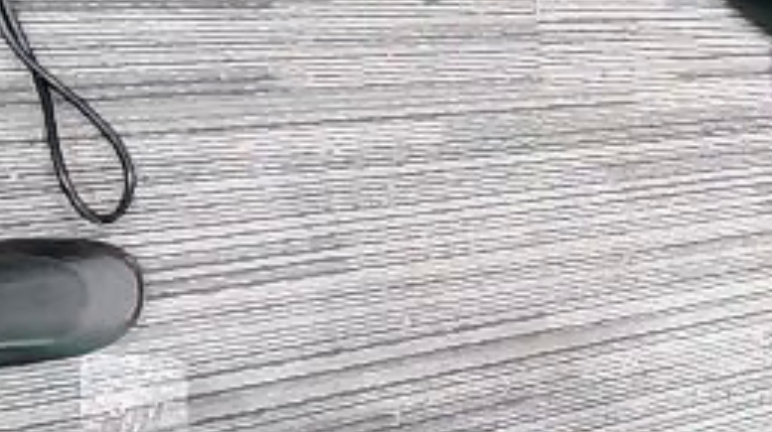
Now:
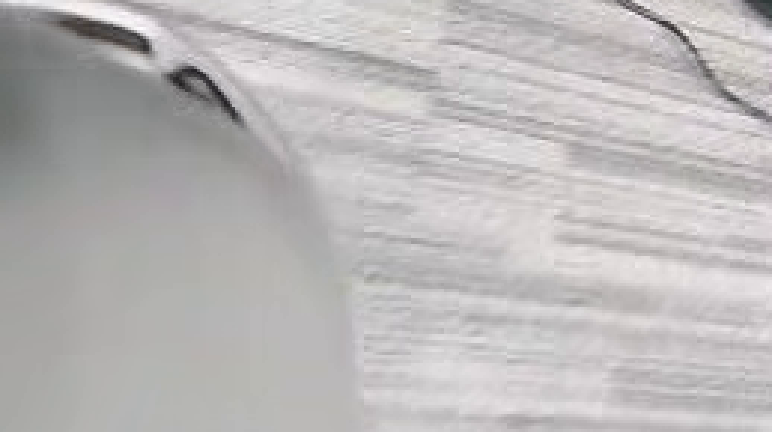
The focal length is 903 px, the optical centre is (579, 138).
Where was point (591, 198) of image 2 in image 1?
[686, 46]
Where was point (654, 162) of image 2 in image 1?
out of view
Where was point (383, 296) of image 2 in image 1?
[520, 177]
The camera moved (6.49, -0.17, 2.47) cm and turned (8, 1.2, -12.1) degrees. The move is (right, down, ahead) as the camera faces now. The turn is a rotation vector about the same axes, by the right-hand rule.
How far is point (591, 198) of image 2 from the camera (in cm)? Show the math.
In image 1: (686, 46)
Lens distortion: small
With the camera's turn undone = (686, 46) rotated by (-8, -1.2, 12.1) degrees = (670, 194)
Shift in x = 670 - 591 = 79 px
Pixels from centre = 670 - 579 = 91 px
Depth = (focal length * move right - pixels from centre * move ahead) / shift = (903 * 6.49 - 91 * 2.47) / 79 = (5860.47 - 224.77) / 79 = 5635.7 / 79 = 71.3 cm
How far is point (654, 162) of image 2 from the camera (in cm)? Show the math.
In image 1: out of view, so can't triangulate
Estimated depth ≈ 74.7 cm
